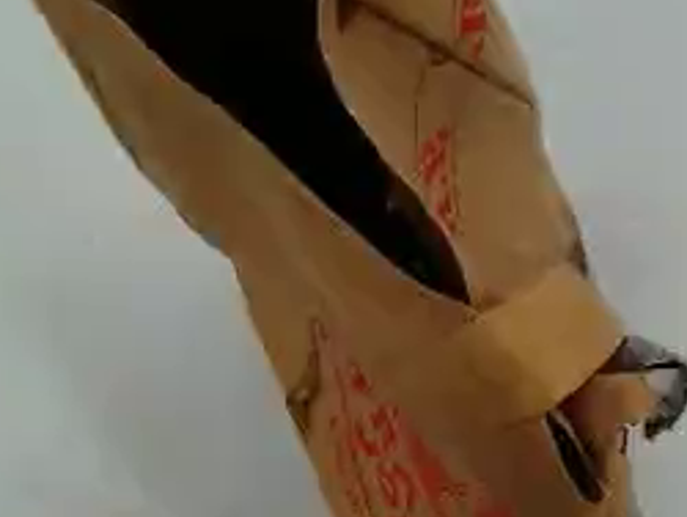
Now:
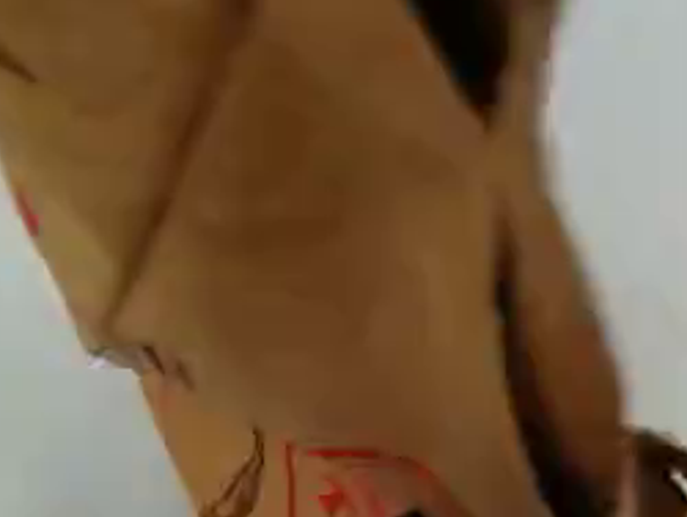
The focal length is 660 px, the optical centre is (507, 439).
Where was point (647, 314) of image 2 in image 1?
[684, 238]
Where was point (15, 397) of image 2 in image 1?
[126, 297]
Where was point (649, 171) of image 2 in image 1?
out of view
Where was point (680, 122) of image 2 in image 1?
out of view
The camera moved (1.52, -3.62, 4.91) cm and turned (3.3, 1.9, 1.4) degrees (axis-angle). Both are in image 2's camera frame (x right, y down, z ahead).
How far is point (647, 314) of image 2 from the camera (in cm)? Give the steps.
Match in image 1: (684, 238)
Lens distortion: small
Corrected for the turn = (684, 238) rotated by (-3.3, -1.9, -1.4) degrees = (654, 276)
Parallax in y = 276 − 314 = -38 px
Pixels from centre = 276 − 439 = -163 px
Depth = (focal length × move down − pixels from centre × move ahead) / parallax = (660 × (-3.62) − (-163) × 4.91) / (-38) = (-2389.2 − (-800.33)) / (-38) = -1588.87 / (-38) = 41.8 cm
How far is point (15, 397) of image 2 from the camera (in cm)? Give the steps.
Match in image 1: (126, 297)
Lens distortion: small
Corrected for the turn = (126, 297) rotated by (-3.3, -1.9, -1.4) degrees = (97, 344)
Parallax in x = 97 − 15 = 82 px
Pixels from centre = 97 − 507 = -410 px
Depth = (focal length × move right − pixels from centre × move ahead) / parallax = (660 × 1.52 − (-410) × 4.91) / 82 = (1003.2 − (-2013.1)) / 82 = 3016.3 / 82 = 36.8 cm
